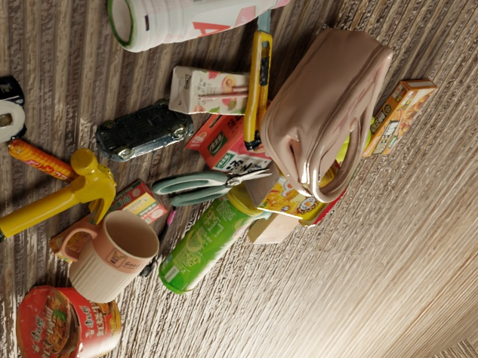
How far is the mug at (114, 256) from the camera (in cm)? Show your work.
Opposite edges: (72, 286), (140, 217)
True size parallel to the image plane ≈ 13.0 cm
Size in the image = √((140 - 72)² + (286 - 217)²) = 97 px
Focal length ≈ 690 px
Depth = focal length × true size / size in the image = 690 × 13.0 / 97 = 92.5 cm
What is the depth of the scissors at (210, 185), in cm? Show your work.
Opposite edges: (153, 192), (270, 173)
True size parallel to the image plane ≈ 17.0 cm
Size in the image = √((270 - 153)² + (192 - 173)²) = 119 px
Depth = focal length × true size / size in the image = 690 × 17.0 / 119 = 98.6 cm
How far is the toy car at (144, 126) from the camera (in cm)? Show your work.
Opposite edges: (98, 149), (190, 115)
True size parallel to the image plane ≈ 11.7 cm
Size in the image = √((190 - 98)² + (149 - 115)²) = 98 px
Depth = focal length × true size / size in the image = 690 × 11.7 / 98 = 82.4 cm
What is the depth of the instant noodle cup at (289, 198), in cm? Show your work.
Opposite edges: (248, 193), (341, 193)
True size parallel to the image plane ≈ 14.2 cm
Size in the image = 341 - 248 = 93 px
Depth = focal length × true size / size in the image = 690 × 14.2 / 93 = 105.4 cm
